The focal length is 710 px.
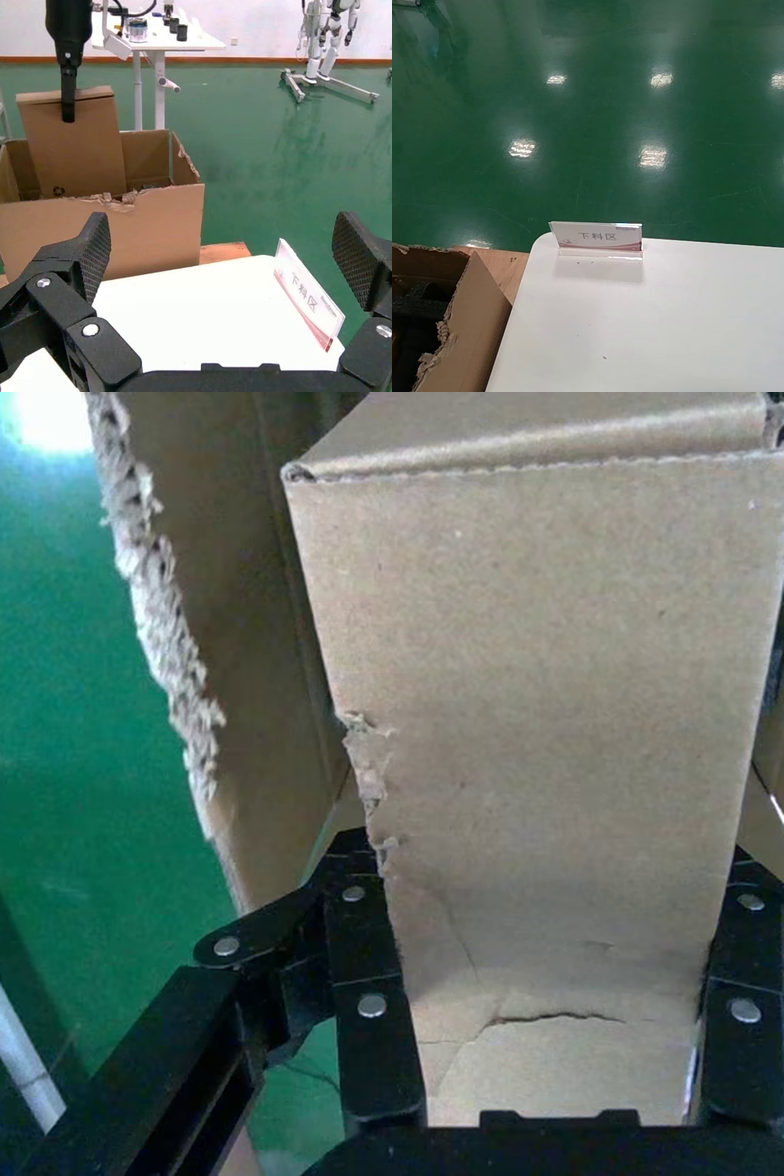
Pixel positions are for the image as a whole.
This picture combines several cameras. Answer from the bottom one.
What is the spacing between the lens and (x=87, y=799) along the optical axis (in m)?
1.12

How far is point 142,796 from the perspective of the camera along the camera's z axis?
1.11m

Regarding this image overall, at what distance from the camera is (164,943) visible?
1313mm

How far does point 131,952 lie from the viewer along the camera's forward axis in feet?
4.38

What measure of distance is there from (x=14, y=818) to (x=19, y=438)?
0.58m

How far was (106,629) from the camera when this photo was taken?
94.9 centimetres

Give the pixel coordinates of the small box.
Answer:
(554, 719)

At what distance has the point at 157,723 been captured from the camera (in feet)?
3.37

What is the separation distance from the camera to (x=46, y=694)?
101.8 cm

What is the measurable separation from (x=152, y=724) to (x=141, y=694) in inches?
1.84

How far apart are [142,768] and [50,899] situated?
36.4 cm

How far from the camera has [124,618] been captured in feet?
3.08

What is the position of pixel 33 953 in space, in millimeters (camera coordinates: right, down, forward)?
(-653, 311, 1364)

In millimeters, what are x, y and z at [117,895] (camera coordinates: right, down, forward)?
(-458, 190, 1249)
